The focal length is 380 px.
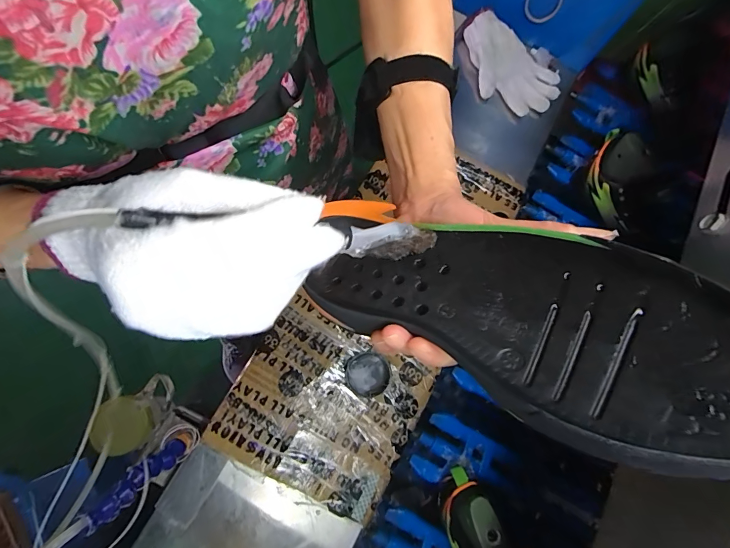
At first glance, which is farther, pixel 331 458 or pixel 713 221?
pixel 331 458

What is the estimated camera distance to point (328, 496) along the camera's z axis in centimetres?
48.9

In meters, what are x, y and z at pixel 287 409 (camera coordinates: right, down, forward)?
(-0.104, 0.181, 0.508)

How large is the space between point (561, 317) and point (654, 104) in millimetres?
750

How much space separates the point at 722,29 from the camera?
74.0 cm

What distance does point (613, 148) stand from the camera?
0.606 m

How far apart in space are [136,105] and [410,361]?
0.444 metres

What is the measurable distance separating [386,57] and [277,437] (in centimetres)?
45.3

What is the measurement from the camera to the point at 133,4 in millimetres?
147

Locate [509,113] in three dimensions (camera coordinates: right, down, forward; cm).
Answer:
(25.7, -28.7, 67.6)

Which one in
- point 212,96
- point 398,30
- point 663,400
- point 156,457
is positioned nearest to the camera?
point 663,400

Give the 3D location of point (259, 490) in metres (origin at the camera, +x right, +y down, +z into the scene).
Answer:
(-0.134, 0.276, 0.483)

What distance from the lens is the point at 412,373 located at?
0.539 m

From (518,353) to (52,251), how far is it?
261 millimetres

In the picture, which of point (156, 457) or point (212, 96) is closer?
point (212, 96)

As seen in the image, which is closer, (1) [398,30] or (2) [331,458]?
(1) [398,30]

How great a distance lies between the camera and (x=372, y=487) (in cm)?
49.6

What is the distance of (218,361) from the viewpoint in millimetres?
1185

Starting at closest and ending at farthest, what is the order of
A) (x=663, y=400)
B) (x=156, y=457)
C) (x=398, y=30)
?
1. (x=663, y=400)
2. (x=398, y=30)
3. (x=156, y=457)

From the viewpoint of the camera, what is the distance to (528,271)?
210mm

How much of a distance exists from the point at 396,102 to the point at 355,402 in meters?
0.384

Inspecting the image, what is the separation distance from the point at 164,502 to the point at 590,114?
940 millimetres

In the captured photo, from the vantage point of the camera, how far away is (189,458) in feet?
1.575
